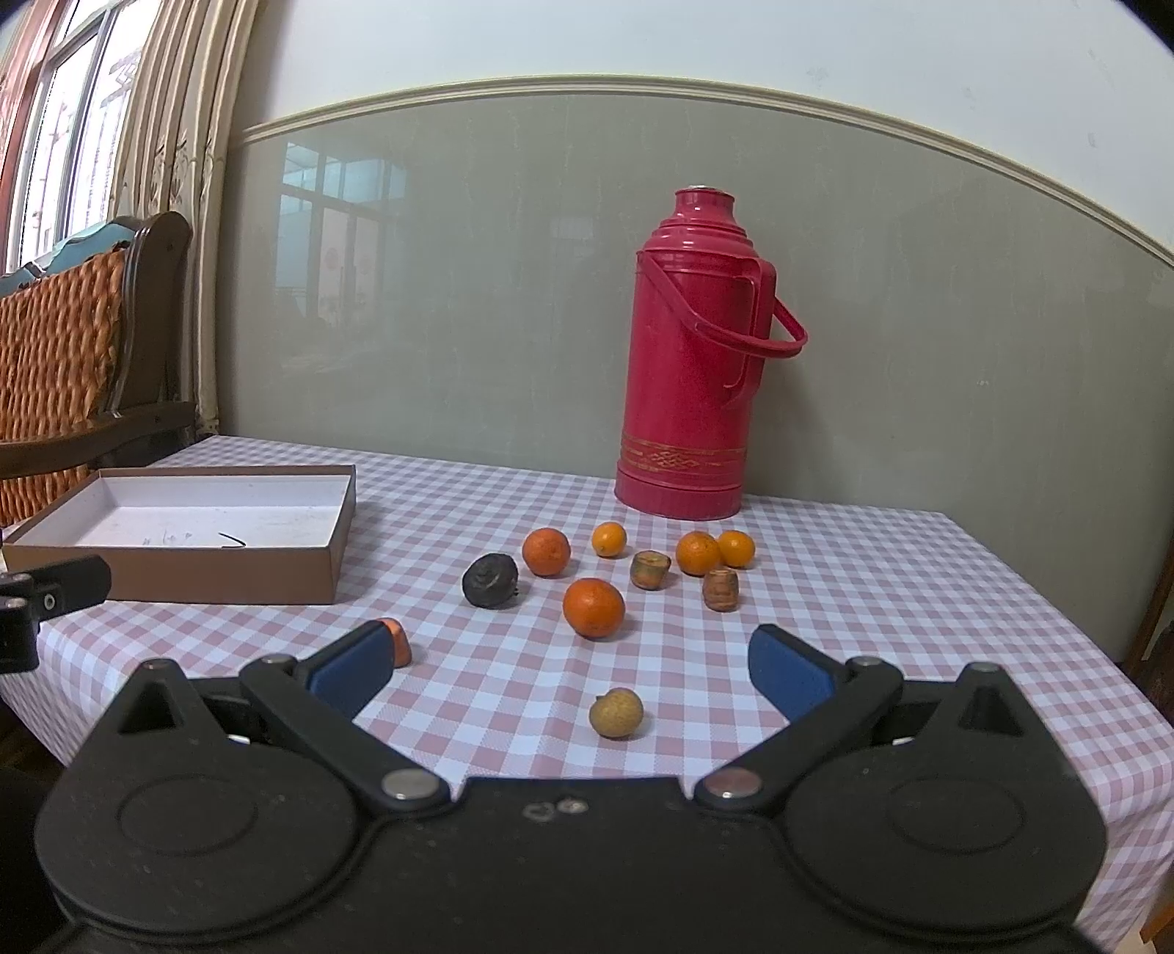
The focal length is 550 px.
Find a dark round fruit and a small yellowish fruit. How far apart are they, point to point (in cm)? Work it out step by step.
Dark round fruit: pixel (490, 580), depth ~ 38.4 cm
Small yellowish fruit: pixel (617, 712), depth ~ 26.3 cm
Difference across the image ~ 9.5 cm
Depth difference = 38.4 - 26.3 = 12.1 cm
Total distance = sqrt(difference across the image**2 + depth difference**2) = sqrt(9.5**2 + 12.1**2) = 15.4 cm
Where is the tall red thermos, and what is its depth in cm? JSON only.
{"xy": [694, 360], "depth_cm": 54.5}
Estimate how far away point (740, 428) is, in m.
0.585
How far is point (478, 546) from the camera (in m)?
0.491
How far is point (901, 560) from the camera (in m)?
0.508
